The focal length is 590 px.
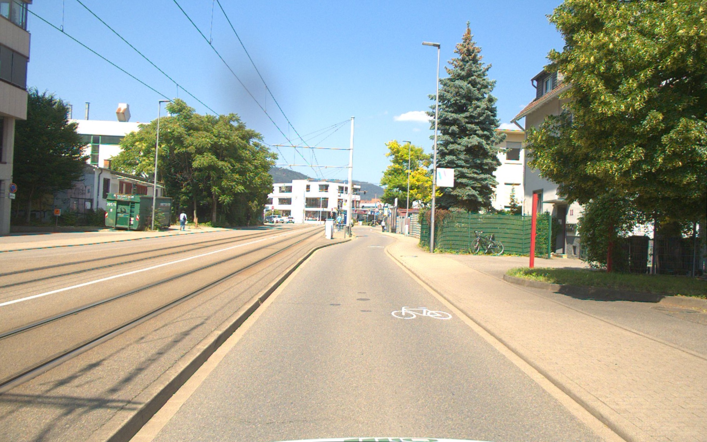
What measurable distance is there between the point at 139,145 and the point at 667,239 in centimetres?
5671

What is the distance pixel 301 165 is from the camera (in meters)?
53.1

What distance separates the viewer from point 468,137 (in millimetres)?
35212

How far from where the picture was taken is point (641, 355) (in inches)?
261

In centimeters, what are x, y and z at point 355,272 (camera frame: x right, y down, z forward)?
(-12, 154, 1754)

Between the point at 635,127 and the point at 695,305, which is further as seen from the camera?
the point at 695,305

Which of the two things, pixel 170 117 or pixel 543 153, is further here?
pixel 170 117

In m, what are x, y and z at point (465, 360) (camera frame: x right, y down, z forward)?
(1.18, 1.51, 6.59)

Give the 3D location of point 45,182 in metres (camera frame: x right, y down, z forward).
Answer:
(-22.86, -2.41, 43.27)

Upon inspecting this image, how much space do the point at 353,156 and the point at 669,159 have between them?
4350 cm

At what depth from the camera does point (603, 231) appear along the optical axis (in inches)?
651

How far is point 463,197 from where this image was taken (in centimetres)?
3549

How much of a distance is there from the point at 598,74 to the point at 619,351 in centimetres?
501

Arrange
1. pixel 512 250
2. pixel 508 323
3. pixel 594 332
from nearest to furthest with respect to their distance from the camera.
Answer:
pixel 594 332 < pixel 508 323 < pixel 512 250

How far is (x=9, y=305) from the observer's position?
8.44 meters

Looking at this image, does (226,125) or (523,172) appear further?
(226,125)

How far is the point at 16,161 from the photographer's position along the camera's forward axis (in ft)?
133

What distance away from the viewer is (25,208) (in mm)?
43120

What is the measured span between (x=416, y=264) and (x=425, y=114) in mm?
17249

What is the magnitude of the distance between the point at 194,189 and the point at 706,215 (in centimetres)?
5791

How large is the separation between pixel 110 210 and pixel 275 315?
36739 millimetres

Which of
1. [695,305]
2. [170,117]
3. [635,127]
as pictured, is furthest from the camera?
[170,117]

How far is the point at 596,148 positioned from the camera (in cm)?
1196
